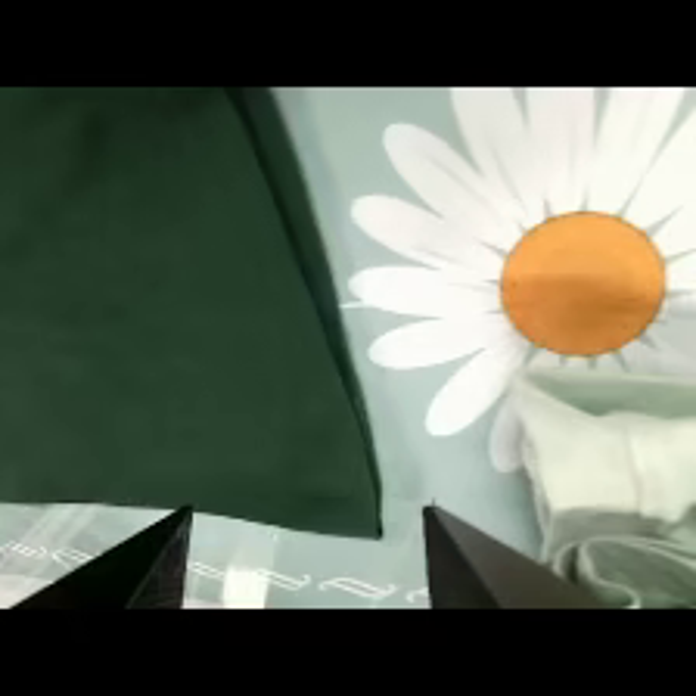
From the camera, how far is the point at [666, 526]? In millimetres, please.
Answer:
Close to 183mm.
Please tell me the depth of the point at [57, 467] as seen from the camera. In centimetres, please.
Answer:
Close to 30.6cm.
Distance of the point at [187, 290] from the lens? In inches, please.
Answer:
9.1in.
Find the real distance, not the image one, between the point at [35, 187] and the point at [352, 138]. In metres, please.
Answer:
Approximately 0.107m.
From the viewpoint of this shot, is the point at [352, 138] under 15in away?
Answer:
yes
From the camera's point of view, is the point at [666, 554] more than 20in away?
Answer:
no
